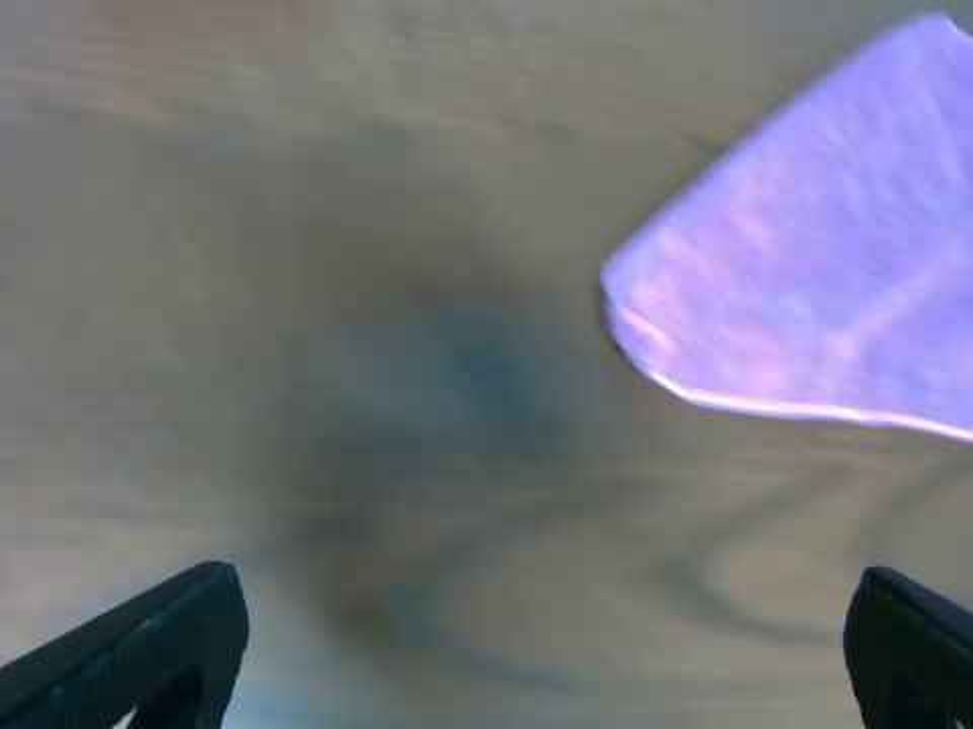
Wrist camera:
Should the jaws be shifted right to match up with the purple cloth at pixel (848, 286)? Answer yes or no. Yes.
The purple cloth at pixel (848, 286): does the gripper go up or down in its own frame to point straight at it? Down.
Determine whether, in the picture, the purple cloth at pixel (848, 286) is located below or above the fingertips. Above.
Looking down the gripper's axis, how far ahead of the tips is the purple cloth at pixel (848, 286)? Approximately 260 mm.
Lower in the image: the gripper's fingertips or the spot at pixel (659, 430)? The gripper's fingertips.
